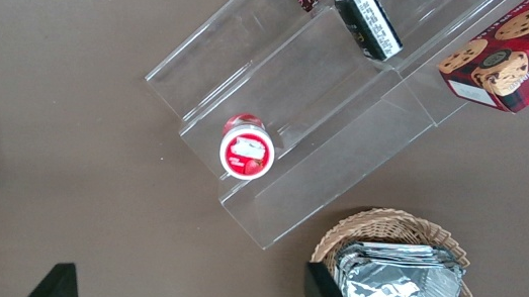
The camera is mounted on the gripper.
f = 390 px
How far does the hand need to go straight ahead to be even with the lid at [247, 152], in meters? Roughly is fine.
approximately 0.24 m
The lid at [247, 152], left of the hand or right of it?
right
